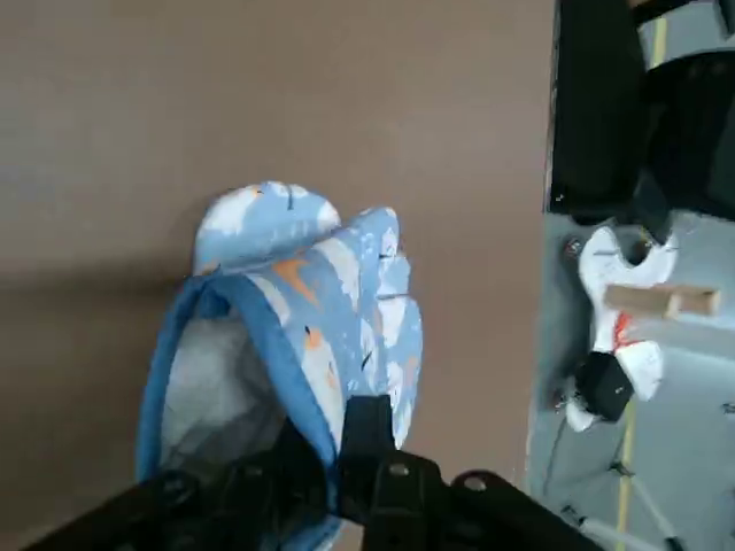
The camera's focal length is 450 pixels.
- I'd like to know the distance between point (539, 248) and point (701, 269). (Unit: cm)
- 256 cm.
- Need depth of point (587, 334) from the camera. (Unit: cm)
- 201 cm.
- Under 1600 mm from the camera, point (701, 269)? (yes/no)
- No.
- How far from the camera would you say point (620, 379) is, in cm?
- 175 cm.
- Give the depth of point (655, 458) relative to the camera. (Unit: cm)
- 250 cm.
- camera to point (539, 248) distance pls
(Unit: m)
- 0.49 m.
